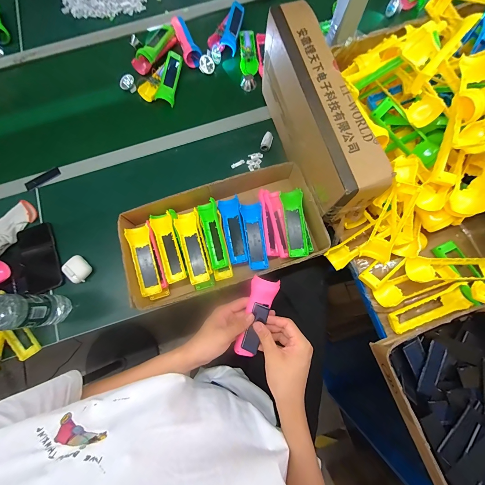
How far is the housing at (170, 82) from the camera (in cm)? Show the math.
Edge pixels: (178, 54), (164, 100)
Real span ~ 13.8 cm
Apparent span = sqrt((178 - 164)**2 + (100 - 54)**2) = 48 px
Focal length ~ 230 px
Depth = focal length * real span / apparent span = 230 * 13.8 / 48 = 66.1 cm
